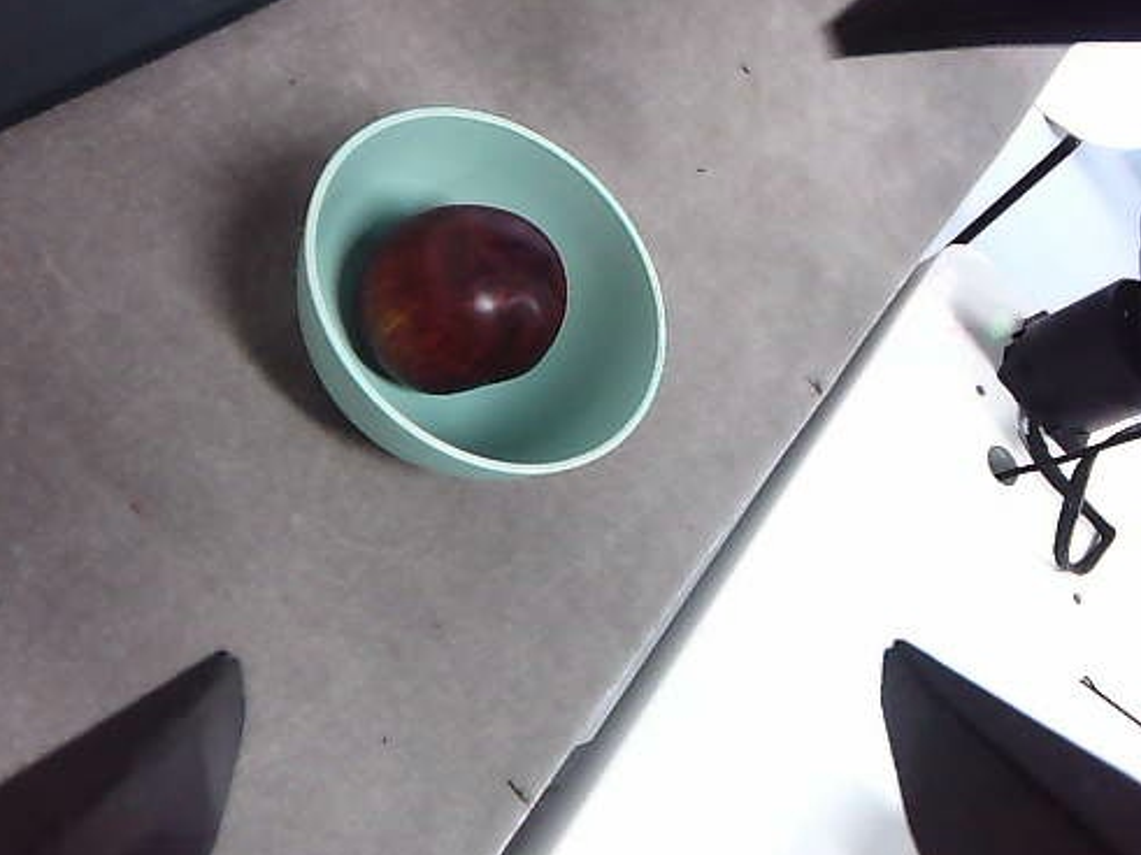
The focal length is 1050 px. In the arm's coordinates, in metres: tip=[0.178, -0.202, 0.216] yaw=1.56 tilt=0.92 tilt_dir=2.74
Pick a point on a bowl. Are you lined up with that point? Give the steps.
Bowl: at (607, 363)
Going straight down, the gripper lands at: (237, 833)
Offset right in the image ≈ 0.095 m
Offset up in the image ≈ 0.150 m
Image right, in the arm's axes = (cos(yaw), sin(yaw)) = (cos(1.56), sin(1.56)) = (0.011, 1.000)
Image up, in the arm's axes = (-sin(yaw), cos(yaw)) = (-1.000, 0.011)
Move = offset right * image right + offset up * image up = 0.095 * (0.011, 1.000) + 0.150 * (-1.000, 0.011) = (-0.149, 0.097) m
Target = tip + move = (0.178, -0.202) + (-0.149, 0.097) = (0.029, -0.105) m
Distance to move = sqrt((-0.149)^2 + 0.097^2) = 0.178 m
Lined up (within 0.02 m)? 0.178 >= 0.02, so no
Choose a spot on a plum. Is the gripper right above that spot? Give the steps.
Plum: at (458, 300)
Going straight down, the gripper lands at: (237, 833)
Offset right in the image ≈ 0.032 m
Offset up in the image ≈ 0.143 m
Image right, in the arm's axes = (cos(yaw), sin(yaw)) = (cos(1.56), sin(1.56)) = (0.011, 1.000)
Image up, in the arm's axes = (-sin(yaw), cos(yaw)) = (-1.000, 0.011)
Move = offset right * image right + offset up * image up = 0.032 * (0.011, 1.000) + 0.143 * (-1.000, 0.011) = (-0.143, 0.034) m
Target = tip + move = (0.178, -0.202) + (-0.143, 0.034) = (0.035, -0.168) m
Distance to move = sqrt((-0.143)^2 + 0.034^2) = 0.147 m
Lined up (within 0.02 m)? 0.147 >= 0.02, so no
